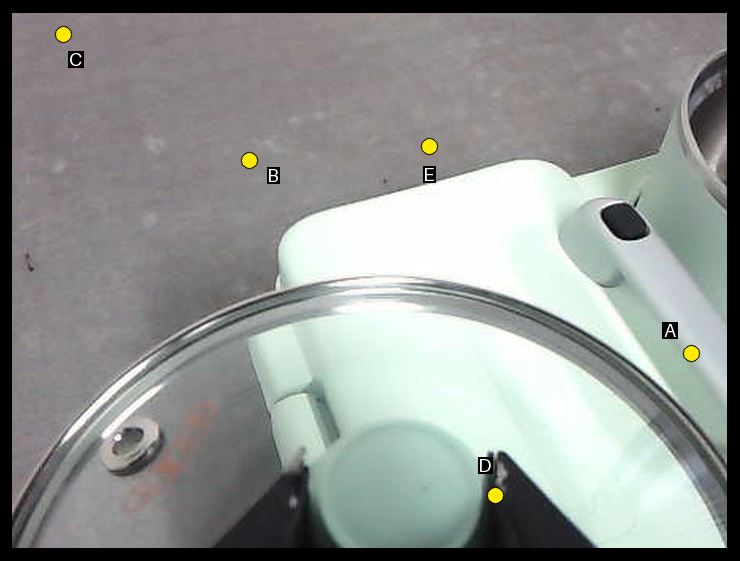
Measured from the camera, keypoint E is 0.52 m away.
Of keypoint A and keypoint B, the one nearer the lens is keypoint A.
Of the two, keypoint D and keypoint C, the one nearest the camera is keypoint D.
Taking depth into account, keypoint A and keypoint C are 0.54 m apart.
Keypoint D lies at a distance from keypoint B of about 0.44 m.
